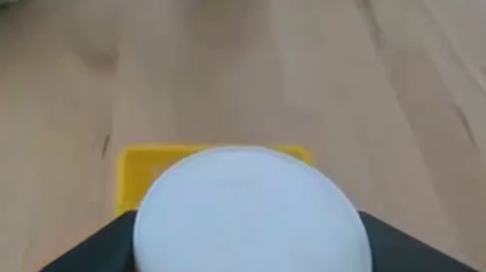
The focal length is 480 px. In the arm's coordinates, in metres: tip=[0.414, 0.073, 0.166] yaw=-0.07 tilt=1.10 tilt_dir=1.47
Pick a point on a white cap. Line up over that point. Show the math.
White cap: at (251, 238)
Going straight down, the gripper lands at: (238, 239)
Offset right in the image ≈ -0.002 m
Offset up in the image ≈ -0.015 m
Image right, in the arm's axes = (cos(yaw), sin(yaw)) = (cos(-0.07), sin(-0.07)) = (0.998, -0.070)
Image up, in the arm's axes = (-sin(yaw), cos(yaw)) = (0.070, 0.998)
Move = offset right × image right + offset up × image up = -0.002 × (0.998, -0.070) + (-0.015) × (0.070, 0.998) = (-0.003, -0.015) m
Goal = tip + move = (0.414, 0.073) + (-0.003, -0.015) = (0.411, 0.058) m
Length of the move = √((-0.003)² + (-0.015)²) = 0.015 m
Lined up before moving (within 0.02 m)? 0.015 < 0.02, so yes
